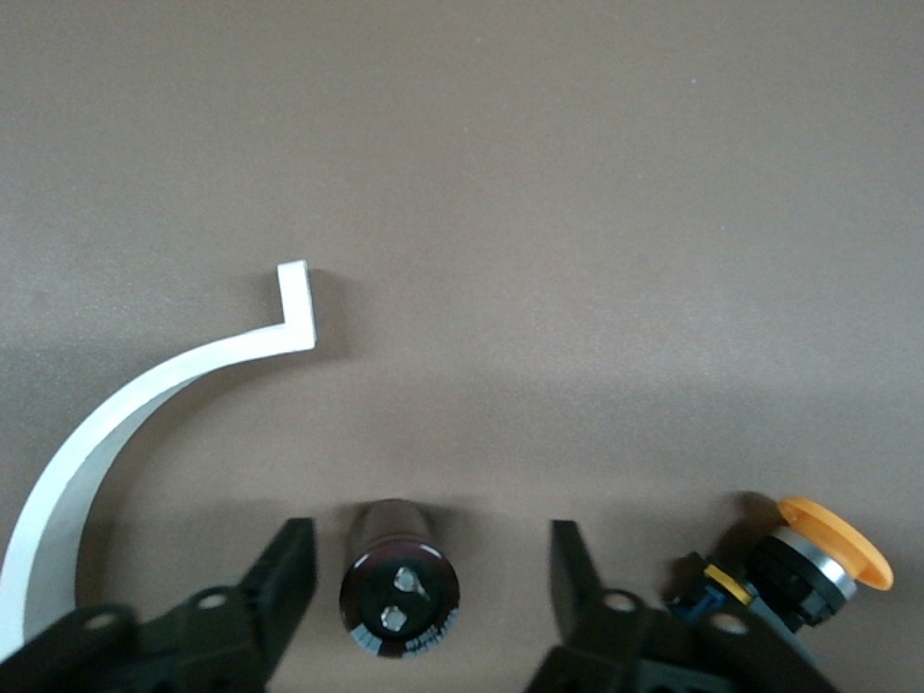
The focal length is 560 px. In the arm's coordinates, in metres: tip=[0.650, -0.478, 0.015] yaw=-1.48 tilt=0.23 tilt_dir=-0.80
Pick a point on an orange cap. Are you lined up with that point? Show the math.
Orange cap: at (838, 540)
Going straight down, the gripper lands at: (431, 564)
Error right in the image ~ 0.137 m
Error up in the image ~ -0.001 m
Image right, in the arm's axes = (cos(yaw), sin(yaw)) = (cos(-1.48), sin(-1.48)) = (0.091, -0.996)
Image up, in the arm's axes = (-sin(yaw), cos(yaw)) = (0.996, 0.091)
Move = error right * image right + error up * image up = 0.137 * (0.091, -0.996) + (-0.001) * (0.996, 0.091) = (0.011, -0.137) m
Goal = tip + move = (0.650, -0.478) + (0.011, -0.137) = (0.661, -0.615) m
Length of the move = sqrt(0.011**2 + (-0.137)**2) = 0.137 m
Lined up (within 0.02 m)? 0.137 >= 0.02, so no
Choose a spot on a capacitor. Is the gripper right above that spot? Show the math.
Capacitor: at (402, 592)
Going straight down, the gripper lands at: (431, 564)
Error right in the image ~ -0.011 m
Error up in the image ~ 0.004 m
Image right, in the arm's axes = (cos(yaw), sin(yaw)) = (cos(-1.48), sin(-1.48)) = (0.091, -0.996)
Image up, in the arm's axes = (-sin(yaw), cos(yaw)) = (0.996, 0.091)
Move = error right * image right + error up * image up = -0.011 * (0.091, -0.996) + 0.004 * (0.996, 0.091) = (0.003, 0.011) m
Goal = tip + move = (0.650, -0.478) + (0.003, 0.011) = (0.653, -0.467) m
Length of the move = sqrt(0.003**2 + 0.011**2) = 0.011 m
Lined up (within 0.02 m)? 0.011 < 0.02, so yes
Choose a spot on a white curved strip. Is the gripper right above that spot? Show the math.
White curved strip: at (130, 419)
Going straight down, the gripper lands at: (431, 564)
Error right in the image ~ -0.082 m
Error up in the image ~ 0.045 m
Image right, in the arm's axes = (cos(yaw), sin(yaw)) = (cos(-1.48), sin(-1.48)) = (0.091, -0.996)
Image up, in the arm's axes = (-sin(yaw), cos(yaw)) = (0.996, 0.091)
Move = error right * image right + error up * image up = -0.082 * (0.091, -0.996) + 0.045 * (0.996, 0.091) = (0.037, 0.086) m
Goal = tip + move = (0.650, -0.478) + (0.037, 0.086) = (0.687, -0.392) m
Length of the move = sqrt(0.037**2 + 0.086**2) = 0.094 m
Lined up (within 0.02 m)? 0.094 >= 0.02, so no
